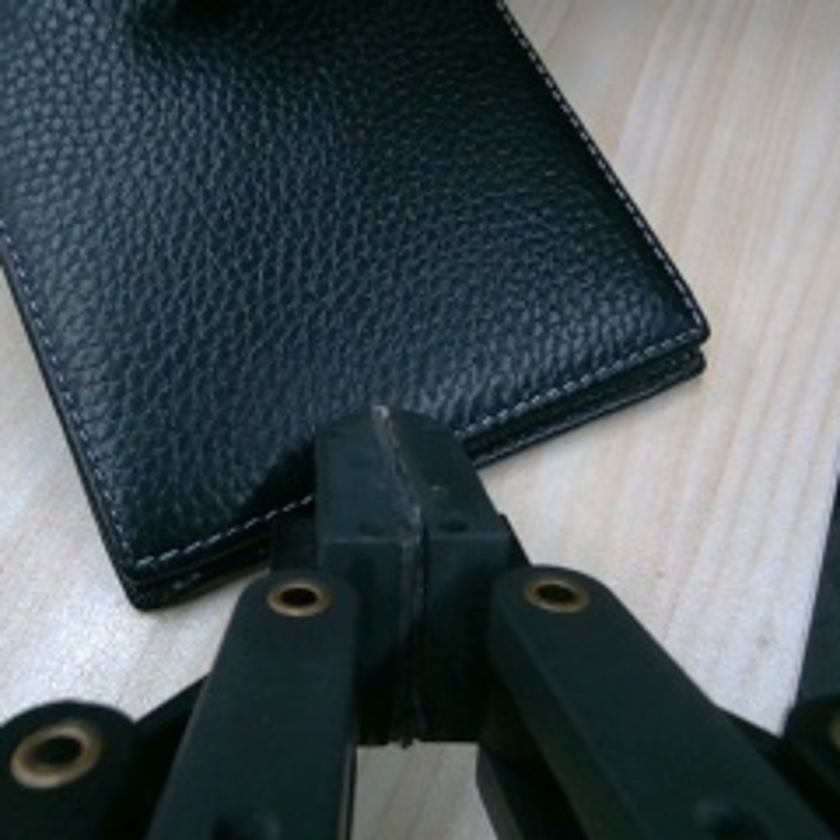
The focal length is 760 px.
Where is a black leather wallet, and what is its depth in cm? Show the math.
Pixel: (316, 222)
Endpoints: (22, 307), (566, 104)
Size in pixels = sqrt((566 - 22)^2 + (307 - 104)^2) = 581 px
Physical size: about 9.3 cm
Depth = focal length * physical size / size in pixels = 760 * 9.3 / 581 = 12.2 cm
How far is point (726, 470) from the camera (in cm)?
12.3
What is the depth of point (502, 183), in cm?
11.8
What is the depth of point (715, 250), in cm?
14.5
